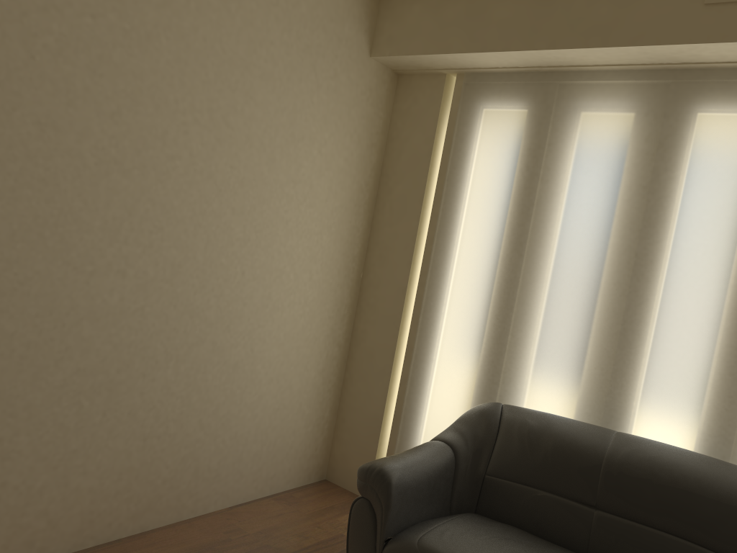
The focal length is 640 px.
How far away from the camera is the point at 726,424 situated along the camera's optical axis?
9.06 feet

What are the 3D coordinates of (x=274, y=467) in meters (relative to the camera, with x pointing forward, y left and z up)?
(3.69, 0.54, -1.10)

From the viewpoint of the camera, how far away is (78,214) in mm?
2513

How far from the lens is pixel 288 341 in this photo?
3.59 m

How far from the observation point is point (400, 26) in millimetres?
3595

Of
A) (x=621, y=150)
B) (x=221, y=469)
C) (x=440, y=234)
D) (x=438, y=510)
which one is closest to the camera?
(x=438, y=510)

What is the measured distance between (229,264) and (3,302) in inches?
41.6

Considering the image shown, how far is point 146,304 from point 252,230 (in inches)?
26.7

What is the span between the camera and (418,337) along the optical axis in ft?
12.2

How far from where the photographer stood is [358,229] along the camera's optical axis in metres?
3.91

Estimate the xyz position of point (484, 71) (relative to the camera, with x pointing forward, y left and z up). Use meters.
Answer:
(3.57, -0.65, 1.14)

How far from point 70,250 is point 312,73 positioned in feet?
5.15

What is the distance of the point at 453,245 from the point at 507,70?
3.26 feet

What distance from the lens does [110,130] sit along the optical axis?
8.38 feet

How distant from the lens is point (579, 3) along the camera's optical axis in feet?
9.79

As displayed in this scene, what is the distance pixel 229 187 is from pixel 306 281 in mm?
779

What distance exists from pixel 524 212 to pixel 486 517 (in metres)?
1.54

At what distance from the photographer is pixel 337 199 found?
3.71 m

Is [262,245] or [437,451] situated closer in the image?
[437,451]

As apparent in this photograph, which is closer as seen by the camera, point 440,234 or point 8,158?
point 8,158

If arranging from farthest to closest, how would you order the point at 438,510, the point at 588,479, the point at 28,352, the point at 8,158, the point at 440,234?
the point at 440,234 → the point at 438,510 → the point at 588,479 → the point at 28,352 → the point at 8,158

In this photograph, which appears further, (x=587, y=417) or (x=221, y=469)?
(x=221, y=469)

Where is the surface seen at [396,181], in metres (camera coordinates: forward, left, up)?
(3.91, -0.17, 0.58)
